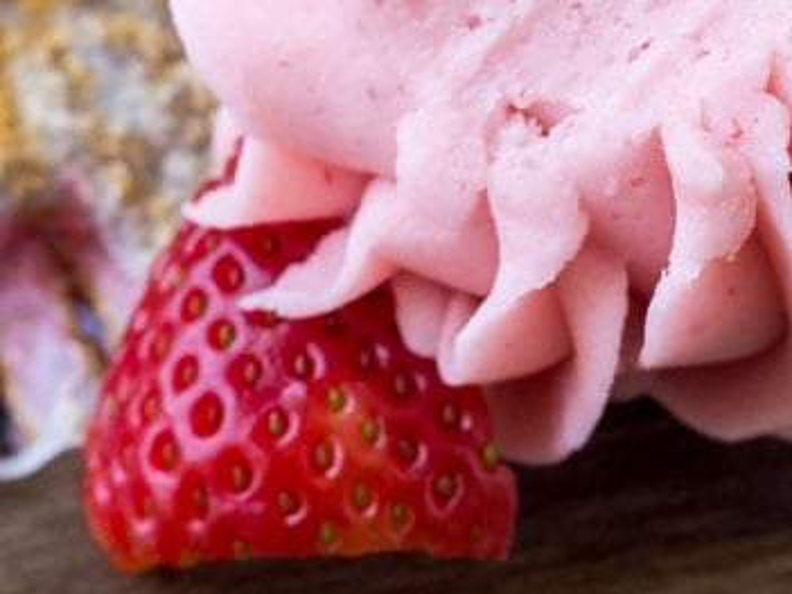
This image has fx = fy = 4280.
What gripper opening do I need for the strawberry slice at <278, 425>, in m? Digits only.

0.026

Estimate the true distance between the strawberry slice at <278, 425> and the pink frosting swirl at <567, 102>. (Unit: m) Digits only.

0.028

